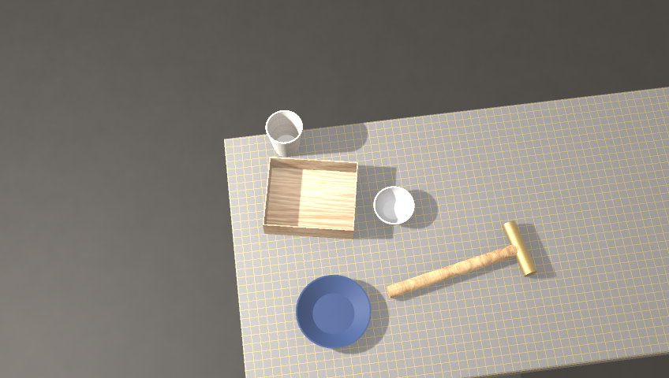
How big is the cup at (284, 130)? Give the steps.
Physical size ≈ 9.4 cm
Opposite edges: (284, 110), (284, 156)
Size in pixels = 156 − 110 = 46 px
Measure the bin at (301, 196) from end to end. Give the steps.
Physical size ≈ 18.1 cm
Opposite edges: (266, 195), (355, 200)
Size in pixels = √((355 − 266)² + (200 − 195)²) = 89 px
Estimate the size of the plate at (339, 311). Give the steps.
Physical size ≈ 14.3 cm
Opposite edges: (296, 311), (371, 311)
Size in pixels = 371 − 296 = 75 px
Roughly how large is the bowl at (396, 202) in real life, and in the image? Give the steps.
Physical size ≈ 7.8 cm
Opposite edges: (380, 219), (407, 191)
Size in pixels = √((407 − 380)² + (219 − 191)²) = 39 px
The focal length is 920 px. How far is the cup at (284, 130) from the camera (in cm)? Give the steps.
Depth = focal length × physical size / size in pixels = 920 × 9.4 / 46 = 188.0 cm
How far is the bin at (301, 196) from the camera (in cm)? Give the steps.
Depth = focal length × physical size / size in pixels = 920 × 18.1 / 89 = 187.1 cm
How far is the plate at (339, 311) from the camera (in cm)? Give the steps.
Depth = focal length × physical size / size in pixels = 920 × 14.3 / 75 = 175.4 cm
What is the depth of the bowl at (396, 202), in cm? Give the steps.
Depth = focal length × physical size / size in pixels = 920 × 7.8 / 39 = 184.0 cm
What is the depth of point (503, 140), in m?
1.90
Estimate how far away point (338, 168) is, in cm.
186.0
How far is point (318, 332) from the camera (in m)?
1.75
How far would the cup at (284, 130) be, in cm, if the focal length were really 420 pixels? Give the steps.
Depth = focal length × physical size / size in pixels = 420 × 9.4 / 46 = 85.8 cm
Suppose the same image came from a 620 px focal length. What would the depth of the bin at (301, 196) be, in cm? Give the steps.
Depth = focal length × physical size / size in pixels = 620 × 18.1 / 89 = 126.1 cm
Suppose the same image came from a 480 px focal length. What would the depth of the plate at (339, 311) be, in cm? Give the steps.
Depth = focal length × physical size / size in pixels = 480 × 14.3 / 75 = 91.5 cm
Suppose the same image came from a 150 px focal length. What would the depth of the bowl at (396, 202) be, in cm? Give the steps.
Depth = focal length × physical size / size in pixels = 150 × 7.8 / 39 = 30.0 cm
